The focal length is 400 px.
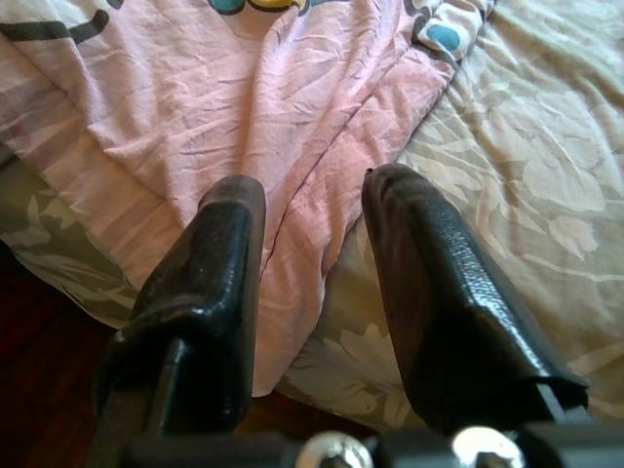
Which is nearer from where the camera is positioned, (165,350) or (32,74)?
(165,350)

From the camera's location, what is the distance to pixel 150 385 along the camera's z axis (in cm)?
6.6

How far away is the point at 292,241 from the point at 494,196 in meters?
0.140

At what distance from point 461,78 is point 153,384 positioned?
0.327 meters

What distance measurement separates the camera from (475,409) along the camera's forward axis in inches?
2.93

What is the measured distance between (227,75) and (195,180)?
0.300 feet

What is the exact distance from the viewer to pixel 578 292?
9.02 inches

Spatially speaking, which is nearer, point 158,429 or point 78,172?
point 158,429

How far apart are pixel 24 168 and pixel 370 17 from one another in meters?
0.291

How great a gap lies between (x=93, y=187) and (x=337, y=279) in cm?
18.1

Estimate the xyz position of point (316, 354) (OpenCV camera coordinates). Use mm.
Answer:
(7, 91, 284)

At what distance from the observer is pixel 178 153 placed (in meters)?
0.260

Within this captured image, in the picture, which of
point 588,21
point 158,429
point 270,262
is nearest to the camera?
point 158,429

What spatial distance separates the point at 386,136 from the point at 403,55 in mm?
86

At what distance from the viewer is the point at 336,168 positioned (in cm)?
25.2

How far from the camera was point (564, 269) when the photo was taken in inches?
9.26

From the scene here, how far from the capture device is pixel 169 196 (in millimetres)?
255

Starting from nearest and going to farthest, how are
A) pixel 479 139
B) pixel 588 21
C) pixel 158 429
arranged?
1. pixel 158 429
2. pixel 479 139
3. pixel 588 21

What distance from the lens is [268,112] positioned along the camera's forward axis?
0.267 meters

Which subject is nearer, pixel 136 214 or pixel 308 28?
pixel 136 214

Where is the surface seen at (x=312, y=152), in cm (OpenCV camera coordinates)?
(0.3, -5.1, 25.8)

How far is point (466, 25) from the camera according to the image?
0.327 metres

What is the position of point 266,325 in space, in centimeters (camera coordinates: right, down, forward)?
(-2.5, 5.9, 24.1)
